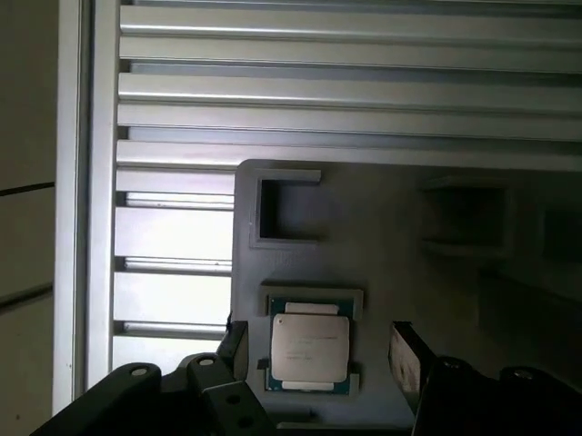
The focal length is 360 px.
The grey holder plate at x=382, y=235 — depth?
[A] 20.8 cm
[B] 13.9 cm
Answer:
A
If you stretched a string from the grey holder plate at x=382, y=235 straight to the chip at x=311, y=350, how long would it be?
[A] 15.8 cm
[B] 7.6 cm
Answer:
B
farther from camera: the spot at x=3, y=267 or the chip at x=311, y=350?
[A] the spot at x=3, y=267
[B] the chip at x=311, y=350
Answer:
A
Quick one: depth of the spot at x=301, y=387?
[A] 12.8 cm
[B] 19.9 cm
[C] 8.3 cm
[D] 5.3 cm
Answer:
B
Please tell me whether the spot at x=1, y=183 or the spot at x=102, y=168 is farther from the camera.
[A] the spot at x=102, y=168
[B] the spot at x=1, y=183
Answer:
B
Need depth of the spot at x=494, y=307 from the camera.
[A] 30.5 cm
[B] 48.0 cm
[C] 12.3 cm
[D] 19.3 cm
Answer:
D
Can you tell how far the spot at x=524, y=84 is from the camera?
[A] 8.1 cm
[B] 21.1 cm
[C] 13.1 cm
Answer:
B
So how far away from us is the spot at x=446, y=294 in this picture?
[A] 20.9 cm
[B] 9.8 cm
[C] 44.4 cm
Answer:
A
